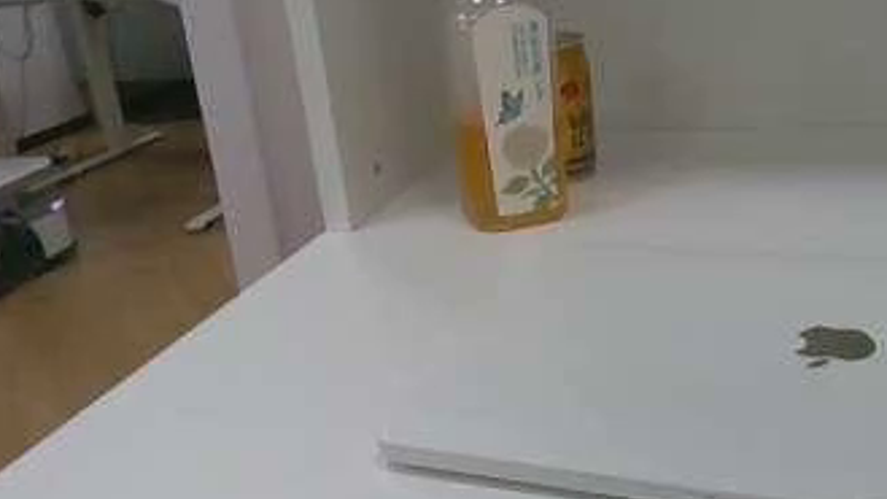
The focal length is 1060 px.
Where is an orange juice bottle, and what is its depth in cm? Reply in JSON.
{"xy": [502, 36], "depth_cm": 58.1}
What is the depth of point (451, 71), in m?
0.61
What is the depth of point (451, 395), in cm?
42.2
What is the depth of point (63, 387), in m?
2.31
